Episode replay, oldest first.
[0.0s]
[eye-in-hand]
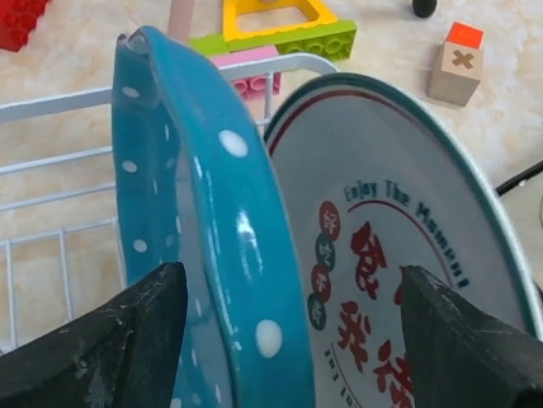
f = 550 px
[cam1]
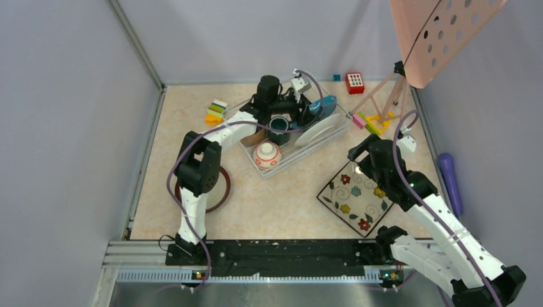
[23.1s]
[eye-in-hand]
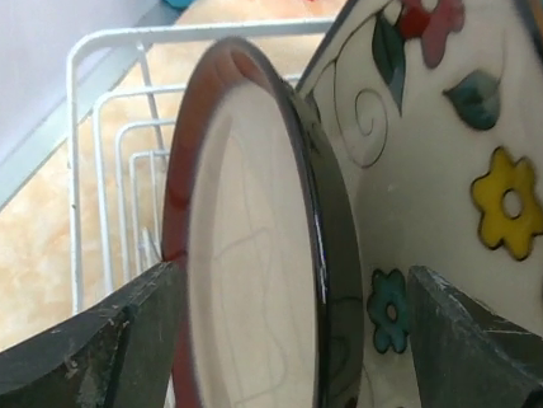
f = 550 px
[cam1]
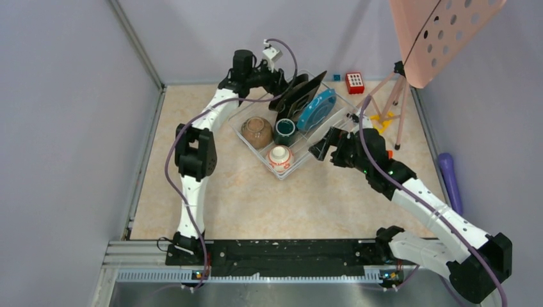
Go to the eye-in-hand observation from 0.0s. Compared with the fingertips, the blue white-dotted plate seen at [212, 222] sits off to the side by 0.016 meters to the left.
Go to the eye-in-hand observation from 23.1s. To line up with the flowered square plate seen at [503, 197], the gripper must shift right.
